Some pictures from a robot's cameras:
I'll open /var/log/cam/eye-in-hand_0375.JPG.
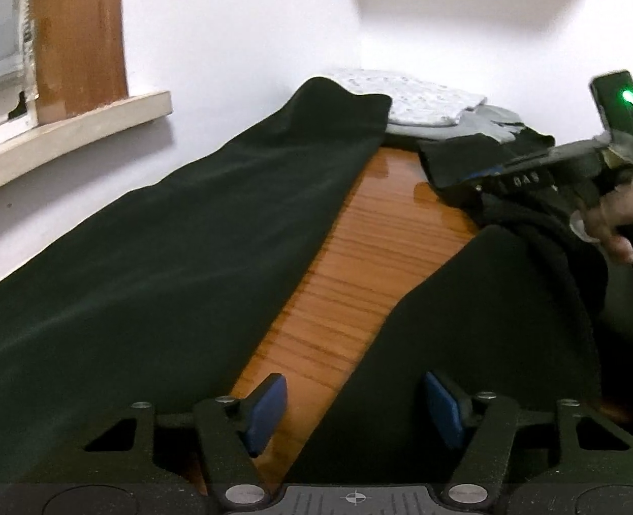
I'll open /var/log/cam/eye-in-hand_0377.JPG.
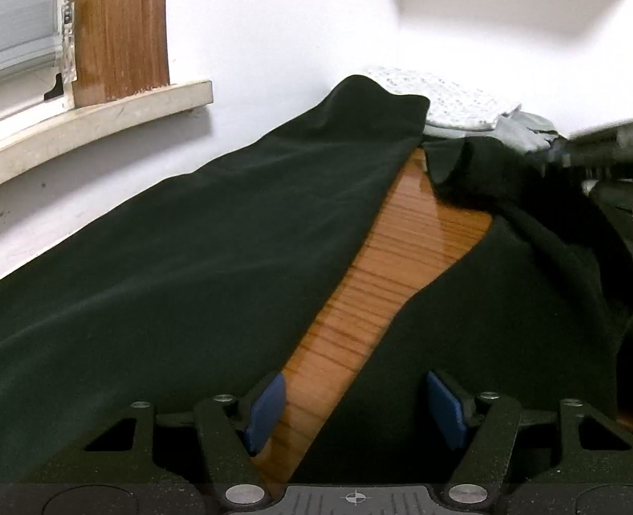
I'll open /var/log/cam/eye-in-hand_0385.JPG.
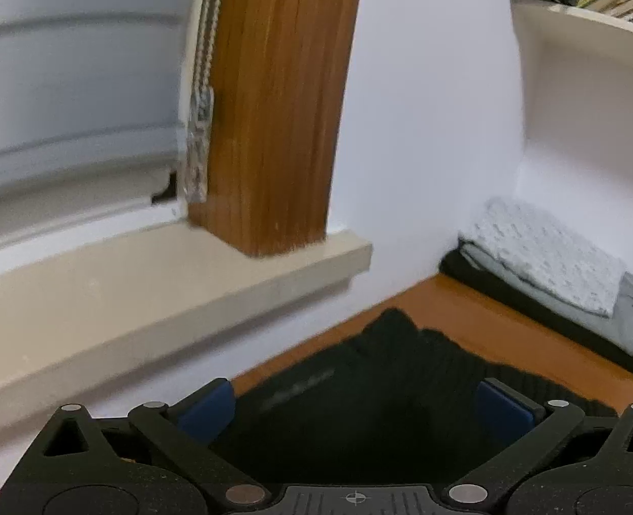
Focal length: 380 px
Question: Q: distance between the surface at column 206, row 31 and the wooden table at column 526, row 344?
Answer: Roughly 0.492 m in a straight line.

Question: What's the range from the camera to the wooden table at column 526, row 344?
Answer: 0.434 m, roughly.

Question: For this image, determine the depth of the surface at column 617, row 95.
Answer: The camera is 0.516 m from the surface at column 617, row 95.

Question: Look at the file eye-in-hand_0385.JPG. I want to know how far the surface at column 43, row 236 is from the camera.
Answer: That's 0.241 m.

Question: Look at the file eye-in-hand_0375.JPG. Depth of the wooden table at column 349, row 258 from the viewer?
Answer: 0.266 m, roughly.

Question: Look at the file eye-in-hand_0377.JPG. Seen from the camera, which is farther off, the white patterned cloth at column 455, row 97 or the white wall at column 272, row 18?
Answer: It's the white patterned cloth.

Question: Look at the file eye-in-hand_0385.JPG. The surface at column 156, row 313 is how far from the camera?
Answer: Its depth is about 0.207 m.

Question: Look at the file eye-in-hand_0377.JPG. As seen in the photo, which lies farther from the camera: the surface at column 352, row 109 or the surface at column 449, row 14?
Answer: The more distant is the surface at column 449, row 14.

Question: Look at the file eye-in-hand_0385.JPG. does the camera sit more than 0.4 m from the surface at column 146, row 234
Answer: No.

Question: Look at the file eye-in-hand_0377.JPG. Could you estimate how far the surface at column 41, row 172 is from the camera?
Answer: That's 0.275 m.

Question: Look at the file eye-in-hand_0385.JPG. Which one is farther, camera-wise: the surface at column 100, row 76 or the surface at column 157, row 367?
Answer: The surface at column 157, row 367 lies farther out.

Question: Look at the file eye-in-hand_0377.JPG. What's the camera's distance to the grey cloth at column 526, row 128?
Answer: Close to 0.509 m.

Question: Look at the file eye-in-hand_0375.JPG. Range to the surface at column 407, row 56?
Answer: I'd estimate 0.714 m.

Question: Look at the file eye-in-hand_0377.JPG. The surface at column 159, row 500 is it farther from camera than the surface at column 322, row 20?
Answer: No.

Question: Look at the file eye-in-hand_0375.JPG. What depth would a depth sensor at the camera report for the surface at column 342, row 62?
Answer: Roughly 0.699 m from the viewpoint.

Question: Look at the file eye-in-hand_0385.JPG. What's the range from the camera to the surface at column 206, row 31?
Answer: That's 0.240 m.

